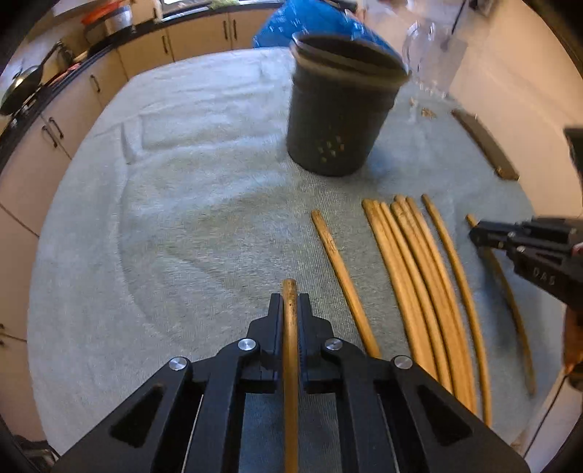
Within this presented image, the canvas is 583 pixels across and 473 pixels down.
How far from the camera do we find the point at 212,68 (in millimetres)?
278

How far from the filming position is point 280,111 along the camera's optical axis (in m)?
0.216

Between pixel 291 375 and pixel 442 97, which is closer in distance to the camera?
pixel 291 375

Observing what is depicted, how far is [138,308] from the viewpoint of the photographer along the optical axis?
0.401 feet

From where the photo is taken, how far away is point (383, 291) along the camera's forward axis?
139 millimetres

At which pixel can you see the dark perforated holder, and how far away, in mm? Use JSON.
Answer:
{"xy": [342, 120], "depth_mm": 122}

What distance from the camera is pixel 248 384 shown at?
6.5 centimetres

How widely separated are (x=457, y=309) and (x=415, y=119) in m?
0.253

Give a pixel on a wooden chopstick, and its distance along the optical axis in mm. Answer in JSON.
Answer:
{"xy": [289, 287], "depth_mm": 133}

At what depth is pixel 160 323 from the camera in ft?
0.394

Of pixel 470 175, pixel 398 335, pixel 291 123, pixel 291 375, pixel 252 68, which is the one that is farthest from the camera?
pixel 252 68

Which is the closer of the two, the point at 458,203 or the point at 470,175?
the point at 458,203

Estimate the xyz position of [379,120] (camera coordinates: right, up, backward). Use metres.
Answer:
(0.063, 0.086, -0.131)

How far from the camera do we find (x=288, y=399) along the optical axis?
0.327ft

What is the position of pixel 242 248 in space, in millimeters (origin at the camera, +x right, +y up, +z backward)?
(-32, -4, -146)

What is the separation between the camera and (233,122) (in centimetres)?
20.4

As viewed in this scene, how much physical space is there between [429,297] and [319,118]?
0.144 m

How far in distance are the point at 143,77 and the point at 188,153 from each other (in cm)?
33.8

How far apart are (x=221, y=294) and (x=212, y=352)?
0.037 m
